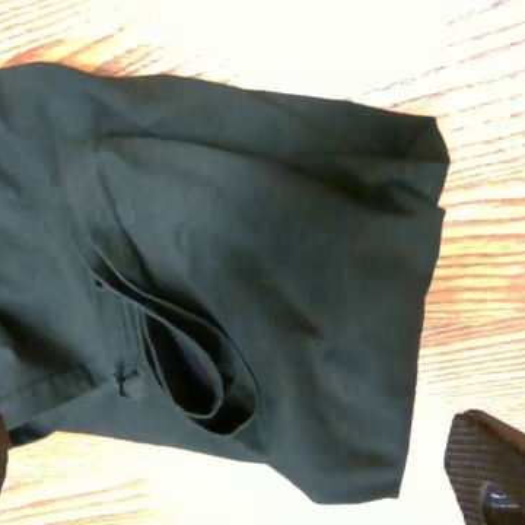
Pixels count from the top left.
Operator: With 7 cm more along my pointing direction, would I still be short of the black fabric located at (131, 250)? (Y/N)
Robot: Y
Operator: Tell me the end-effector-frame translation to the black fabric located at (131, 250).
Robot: 2.1 in to the left, 1.3 in down and 6.6 in forward
